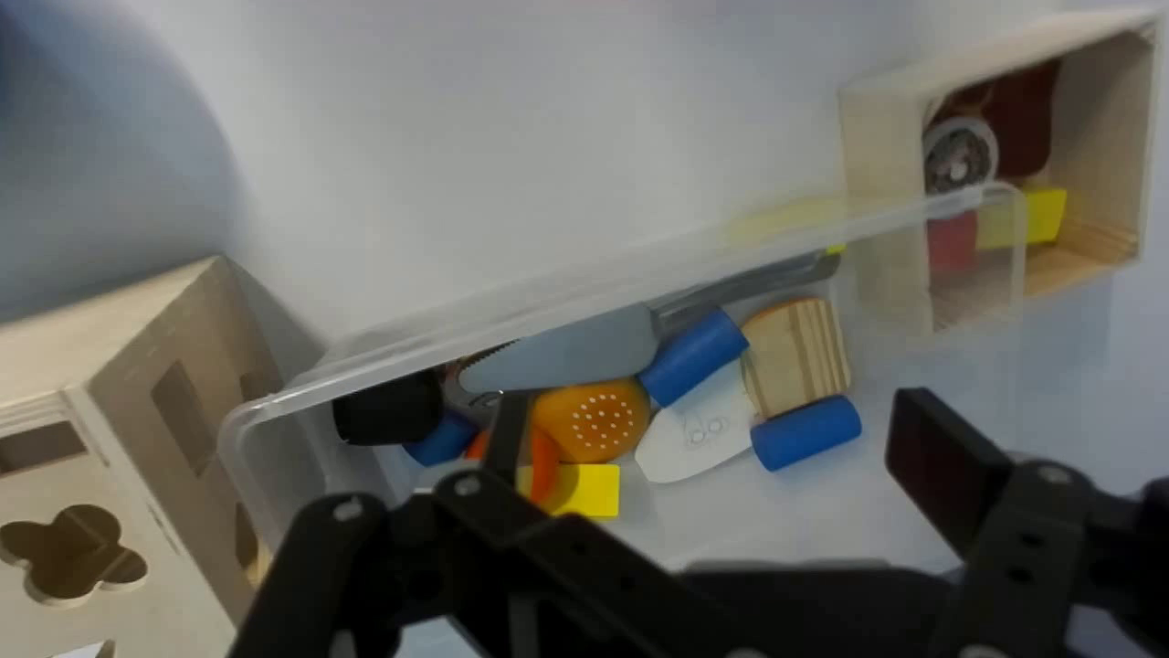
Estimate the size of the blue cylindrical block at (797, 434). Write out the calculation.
Real span ≈ 6.7 cm
Endpoints: (755, 451), (855, 411)
Apparent span = sqrt((855 - 755)^2 + (451 - 411)^2) = 108 px
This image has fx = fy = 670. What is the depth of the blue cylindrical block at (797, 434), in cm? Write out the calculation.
Distance = focal length * real span / apparent span = 670 * 6.7 / 108 = 41.6 cm
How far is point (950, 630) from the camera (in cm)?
7.4
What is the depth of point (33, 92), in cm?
28.8
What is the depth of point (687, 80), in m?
0.34
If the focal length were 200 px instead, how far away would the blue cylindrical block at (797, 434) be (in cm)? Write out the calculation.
Distance = focal length * real span / apparent span = 200 * 6.7 / 108 = 12.4 cm
